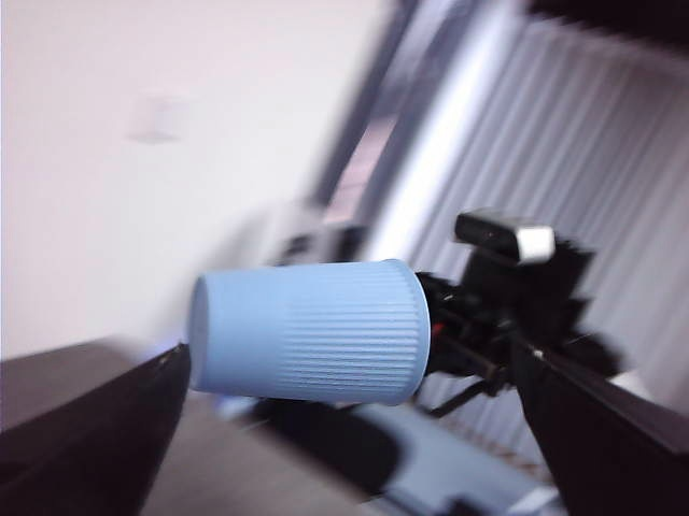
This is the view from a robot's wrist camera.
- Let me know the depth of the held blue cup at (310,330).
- 23.9 cm.
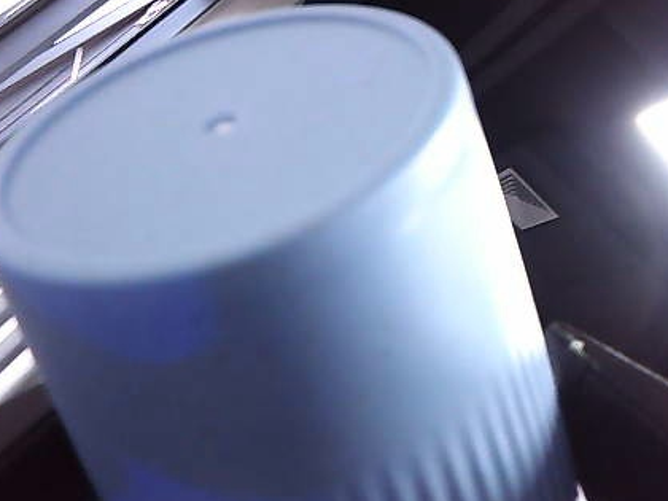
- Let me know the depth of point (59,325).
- 7.7 cm.
